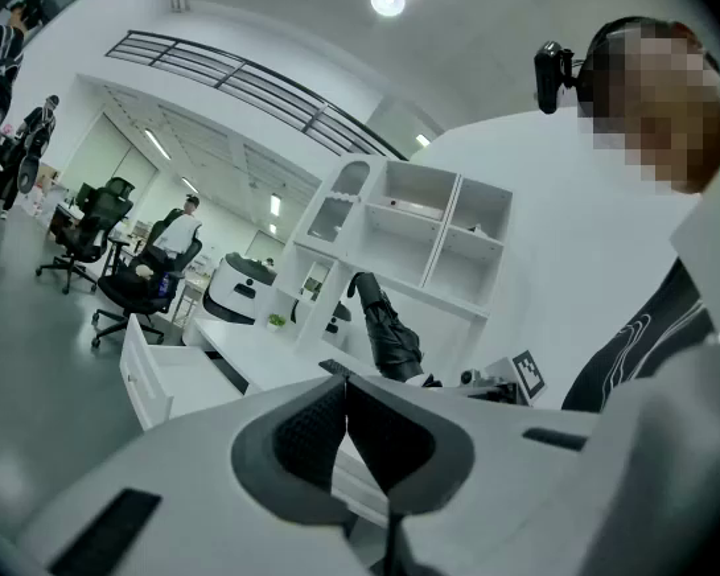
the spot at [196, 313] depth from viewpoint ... 1.21 meters
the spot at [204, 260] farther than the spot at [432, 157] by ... 2.52 meters
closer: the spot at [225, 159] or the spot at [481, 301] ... The spot at [481, 301]
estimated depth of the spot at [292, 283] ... 1.08 meters
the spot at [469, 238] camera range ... 0.82 meters
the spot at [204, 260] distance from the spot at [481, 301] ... 6.29 meters
